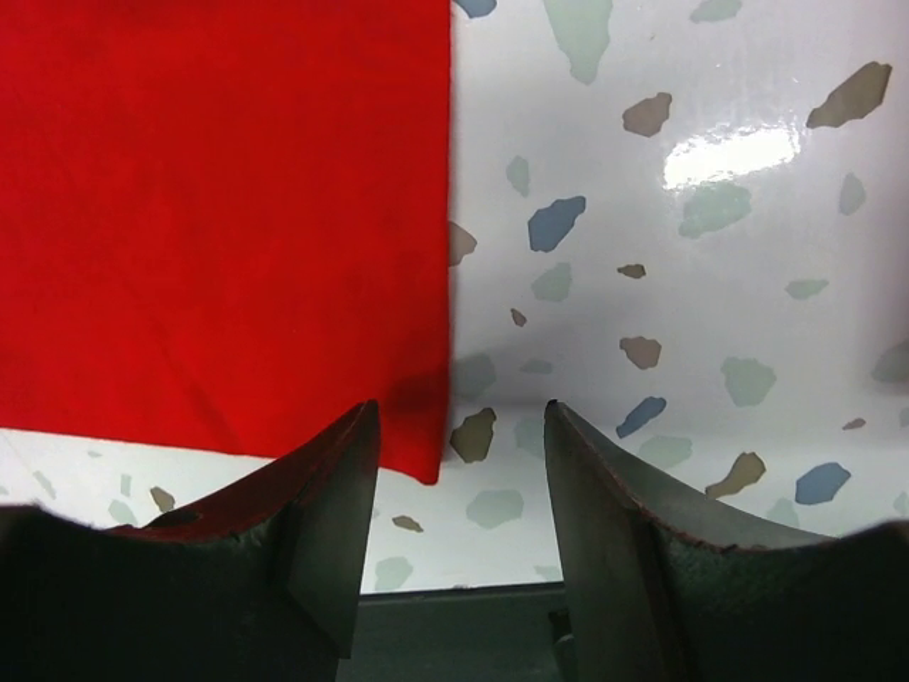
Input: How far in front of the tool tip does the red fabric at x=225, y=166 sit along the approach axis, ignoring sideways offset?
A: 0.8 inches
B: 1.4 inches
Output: B
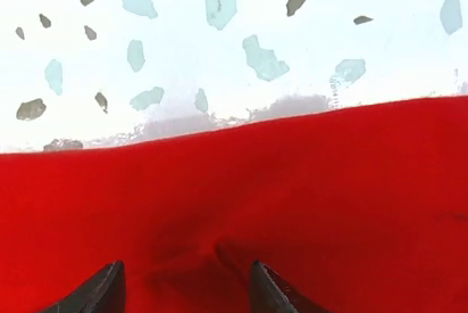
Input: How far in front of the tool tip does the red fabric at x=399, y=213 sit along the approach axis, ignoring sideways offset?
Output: 0.7 inches
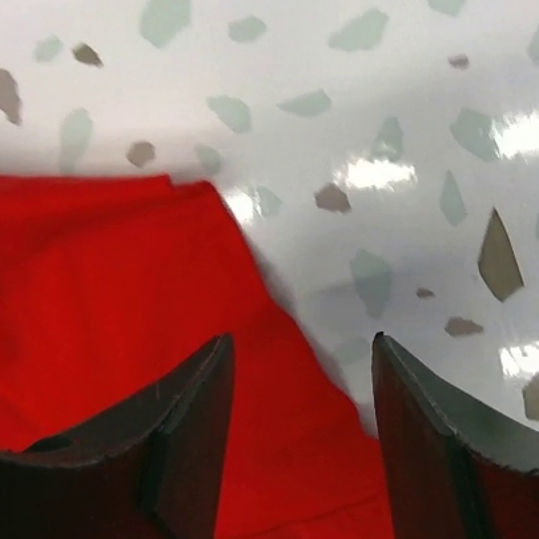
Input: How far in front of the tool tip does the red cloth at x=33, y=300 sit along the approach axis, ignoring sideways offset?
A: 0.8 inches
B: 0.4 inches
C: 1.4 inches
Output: C
